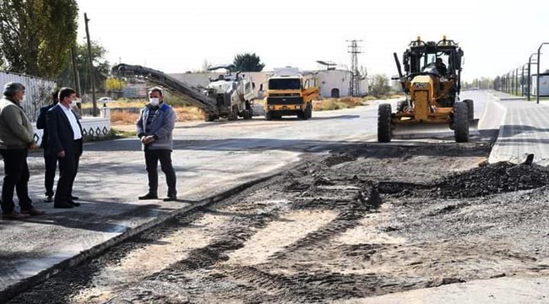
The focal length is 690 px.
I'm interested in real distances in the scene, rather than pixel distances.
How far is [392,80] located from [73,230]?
52.1 ft

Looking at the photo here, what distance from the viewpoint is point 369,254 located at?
6.73 m

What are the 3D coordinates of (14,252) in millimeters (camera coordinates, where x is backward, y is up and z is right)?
(-6910, -1015, -2613)

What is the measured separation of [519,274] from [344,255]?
171 cm

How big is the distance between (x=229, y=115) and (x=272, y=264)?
3535 cm

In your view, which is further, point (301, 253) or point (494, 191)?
point (494, 191)

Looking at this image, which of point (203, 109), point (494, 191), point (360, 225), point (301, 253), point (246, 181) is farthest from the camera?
point (203, 109)

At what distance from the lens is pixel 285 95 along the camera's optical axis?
39312 millimetres

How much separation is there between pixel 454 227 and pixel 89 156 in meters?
12.7

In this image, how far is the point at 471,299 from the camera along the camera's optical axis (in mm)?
5098

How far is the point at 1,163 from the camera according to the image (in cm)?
1725

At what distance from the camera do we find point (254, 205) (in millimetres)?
9875

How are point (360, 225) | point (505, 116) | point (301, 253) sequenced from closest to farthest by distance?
point (301, 253), point (360, 225), point (505, 116)

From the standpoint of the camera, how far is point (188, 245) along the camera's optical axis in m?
7.39

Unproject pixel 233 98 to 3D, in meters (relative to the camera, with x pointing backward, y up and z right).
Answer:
(-41.47, 3.24, -2.47)

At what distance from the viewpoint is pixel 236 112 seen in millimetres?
42625

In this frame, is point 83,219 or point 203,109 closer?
point 83,219

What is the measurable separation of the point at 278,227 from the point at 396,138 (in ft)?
41.6

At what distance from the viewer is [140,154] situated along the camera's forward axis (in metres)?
18.4

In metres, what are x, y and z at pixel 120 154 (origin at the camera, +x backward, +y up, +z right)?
(-18.70, -0.08, -4.20)

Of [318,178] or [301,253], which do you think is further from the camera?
[318,178]

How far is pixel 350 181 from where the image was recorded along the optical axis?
1194 centimetres

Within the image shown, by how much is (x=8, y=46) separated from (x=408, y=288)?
27.0 m
